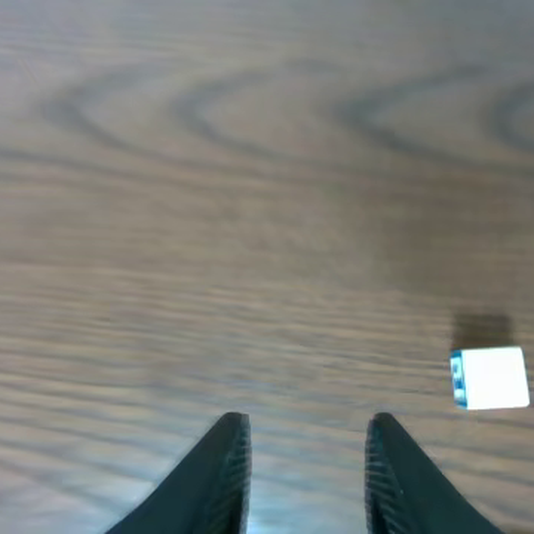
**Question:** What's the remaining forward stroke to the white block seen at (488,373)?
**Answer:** 0.129 meters from the fingertips.

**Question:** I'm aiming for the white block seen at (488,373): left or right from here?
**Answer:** Going by the photo, right.

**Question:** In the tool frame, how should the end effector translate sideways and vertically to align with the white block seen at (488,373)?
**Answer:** Move the gripper 0.097 meters to the right and 0.087 meters down.

